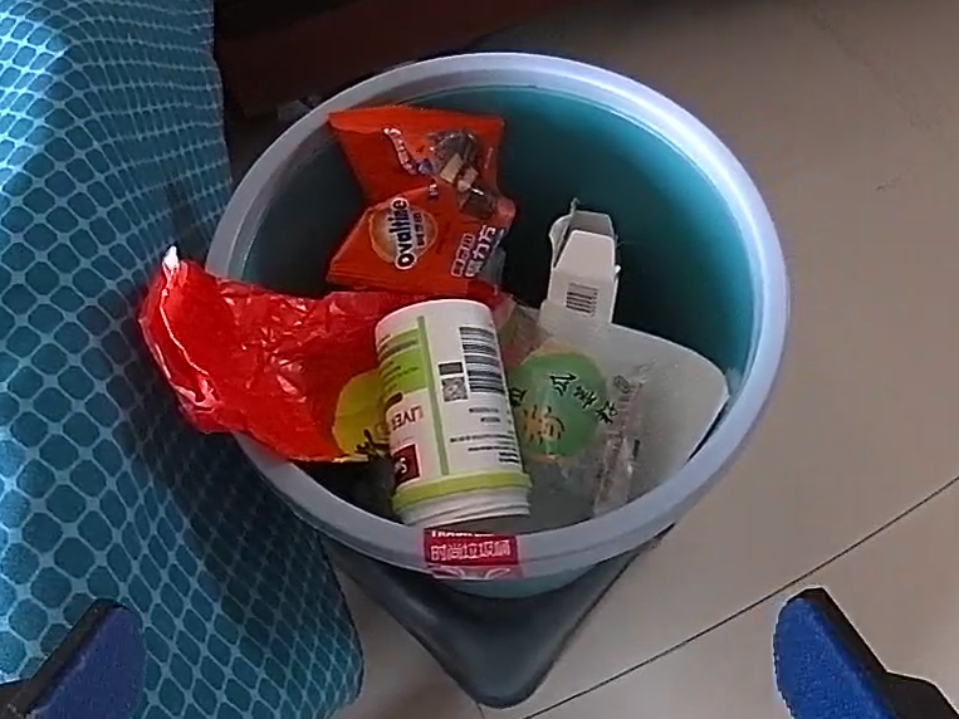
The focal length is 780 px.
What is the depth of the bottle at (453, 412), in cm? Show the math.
True span ≈ 4.9 cm
Edges: (383, 421), (511, 406)
Apparent span = sqrt((511 - 383)^2 + (421 - 406)^2) = 129 px
Depth = focal length * true span / apparent span = 780 * 4.9 / 129 = 29.6 cm
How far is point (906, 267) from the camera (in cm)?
76.1
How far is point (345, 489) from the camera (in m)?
0.30
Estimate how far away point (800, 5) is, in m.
0.93
